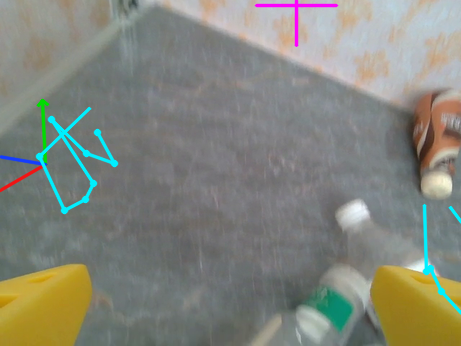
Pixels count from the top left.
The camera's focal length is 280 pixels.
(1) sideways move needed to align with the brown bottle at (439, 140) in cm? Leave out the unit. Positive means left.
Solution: -27.7
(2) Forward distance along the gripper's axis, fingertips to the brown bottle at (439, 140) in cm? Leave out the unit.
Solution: 29.0
